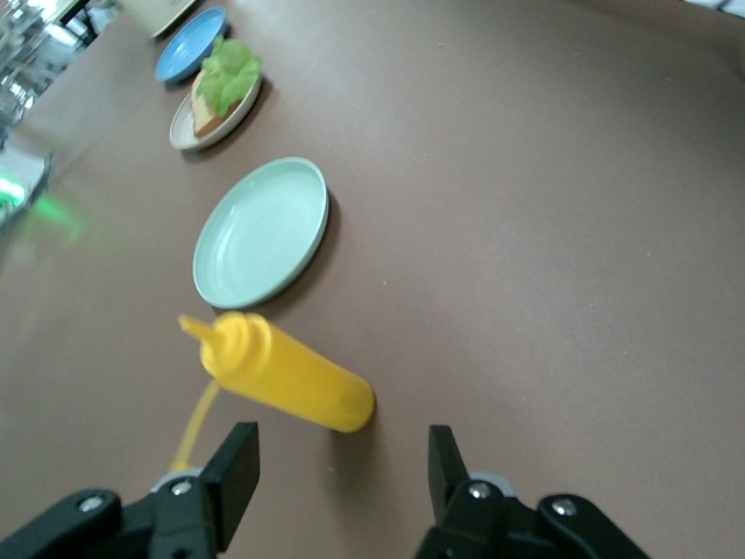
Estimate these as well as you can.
Input: What's the lateral misalignment of the yellow squeeze bottle relative to the jaws (centimeters)? Positive means right.
Output: -5.7
Input: how far left right up down to get on the plate seen at (262, 233)
Answer in centimeters. Positive means right and down.
Output: (-12.2, -7.3)
Input: I want to know how far the yellow squeeze bottle is from the camera. Answer in centimeters.
Output: 26.7
